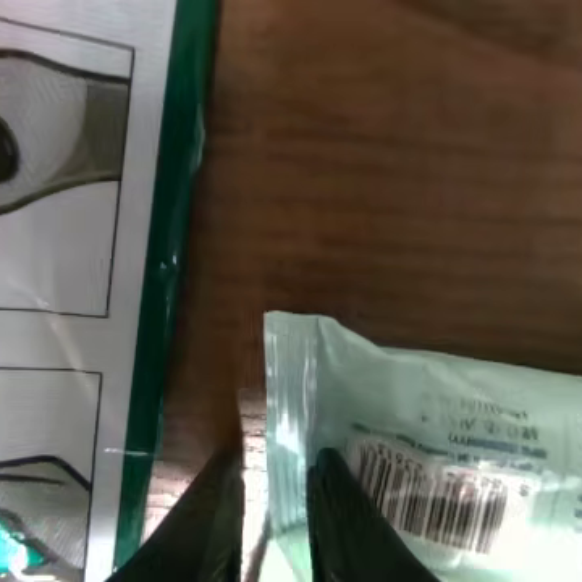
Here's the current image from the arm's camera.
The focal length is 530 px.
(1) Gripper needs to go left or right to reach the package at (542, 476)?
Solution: right
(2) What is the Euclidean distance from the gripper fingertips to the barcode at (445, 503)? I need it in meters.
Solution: 0.03
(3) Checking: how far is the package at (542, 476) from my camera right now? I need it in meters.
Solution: 0.09
